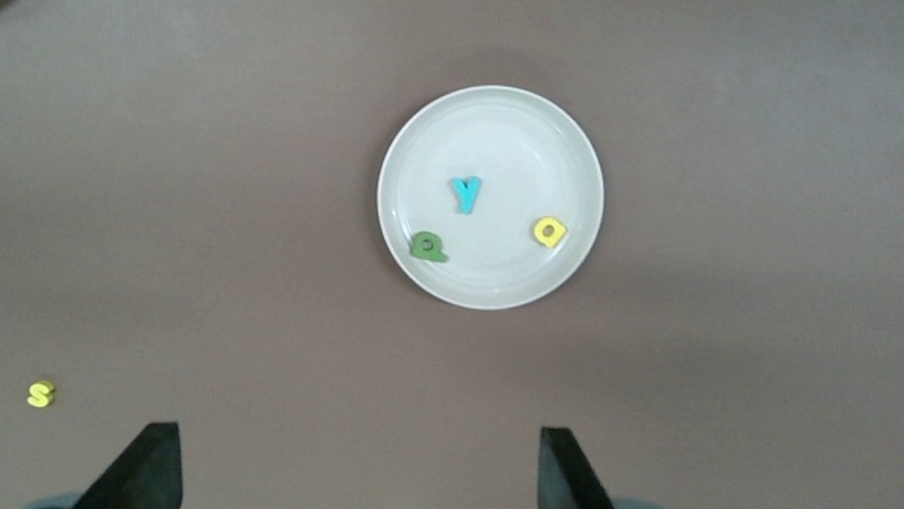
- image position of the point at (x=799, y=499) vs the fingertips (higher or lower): lower
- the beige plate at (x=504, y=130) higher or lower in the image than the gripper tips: higher
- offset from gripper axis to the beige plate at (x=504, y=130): 103 mm right, 94 mm up
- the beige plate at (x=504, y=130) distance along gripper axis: 393 mm
